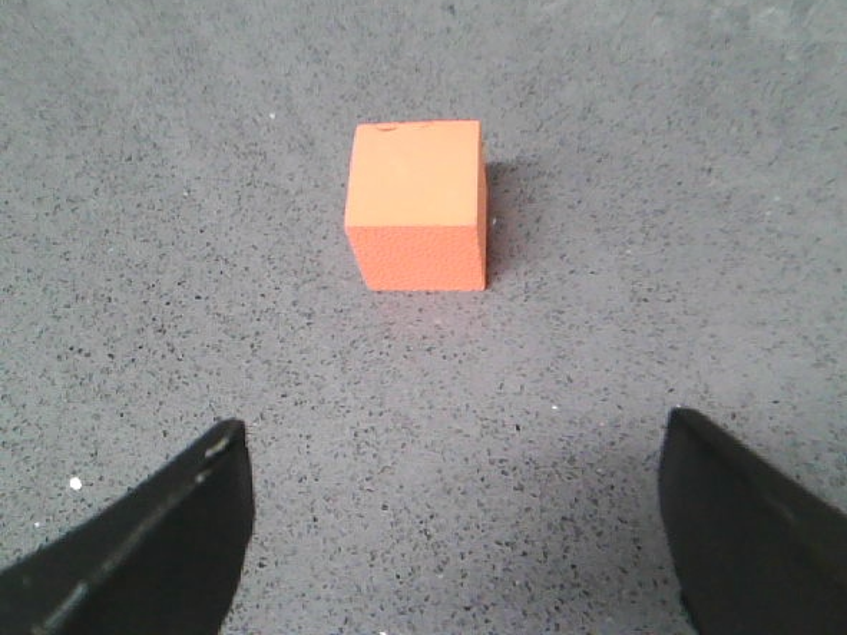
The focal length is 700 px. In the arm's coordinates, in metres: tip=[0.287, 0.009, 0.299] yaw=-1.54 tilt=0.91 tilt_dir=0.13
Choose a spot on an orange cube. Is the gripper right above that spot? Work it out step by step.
Orange cube: at (416, 212)
Spot straight below the gripper: (537, 605)
Gap right in the picture ≈ -0.037 m
Gap up in the picture ≈ 0.151 m
Picture right, in the arm's axes = (cos(yaw), sin(yaw)) = (cos(-1.54), sin(-1.54)) = (0.031, -1.000)
Picture up, in the arm's axes = (-sin(yaw), cos(yaw)) = (1.000, 0.031)
Move = gap right · picture right + gap up · picture up = -0.037 · (0.031, -1.000) + 0.151 · (1.000, 0.031) = (0.150, 0.042) m
Goal = tip + move = (0.287, 0.009) + (0.150, 0.042) = (0.437, 0.051) m
Length of the move = √(0.150² + 0.042²) = 0.156 m
Lined up (within 0.02 m)? 0.156 ≥ 0.02, so no
